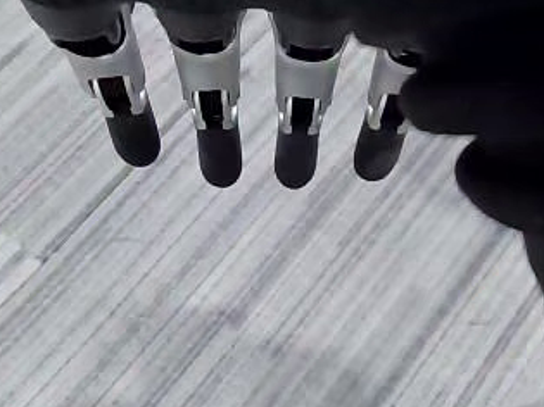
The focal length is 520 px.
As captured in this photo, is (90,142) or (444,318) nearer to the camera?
(444,318)

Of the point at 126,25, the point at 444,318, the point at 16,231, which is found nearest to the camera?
the point at 126,25

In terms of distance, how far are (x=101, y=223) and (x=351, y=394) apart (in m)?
0.374

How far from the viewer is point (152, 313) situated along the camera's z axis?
60.6 centimetres

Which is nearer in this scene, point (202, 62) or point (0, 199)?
point (202, 62)

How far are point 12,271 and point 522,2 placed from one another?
684mm

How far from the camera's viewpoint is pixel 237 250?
0.630m

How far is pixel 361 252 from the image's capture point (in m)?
0.604

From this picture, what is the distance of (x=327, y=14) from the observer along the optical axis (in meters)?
0.074

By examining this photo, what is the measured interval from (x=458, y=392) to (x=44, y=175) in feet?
1.902

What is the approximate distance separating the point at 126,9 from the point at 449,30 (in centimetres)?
5.7

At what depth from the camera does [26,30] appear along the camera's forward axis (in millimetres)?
848

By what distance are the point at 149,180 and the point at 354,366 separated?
35.6cm

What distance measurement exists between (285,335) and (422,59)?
507 millimetres

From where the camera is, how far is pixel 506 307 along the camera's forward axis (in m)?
0.545

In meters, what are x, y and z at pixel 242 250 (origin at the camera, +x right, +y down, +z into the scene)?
(-0.035, 0.059, 0.629)

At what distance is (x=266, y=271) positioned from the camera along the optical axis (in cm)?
61.1

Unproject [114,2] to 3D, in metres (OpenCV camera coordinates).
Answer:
(-0.024, -0.031, 0.087)

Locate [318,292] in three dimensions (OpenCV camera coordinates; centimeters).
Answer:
(5.4, 10.4, 58.9)

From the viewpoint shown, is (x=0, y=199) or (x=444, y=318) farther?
(x=0, y=199)

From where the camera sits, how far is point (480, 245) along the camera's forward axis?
23.06 inches

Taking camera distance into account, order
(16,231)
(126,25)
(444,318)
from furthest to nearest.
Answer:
(16,231) → (444,318) → (126,25)

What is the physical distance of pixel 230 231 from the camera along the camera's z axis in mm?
643
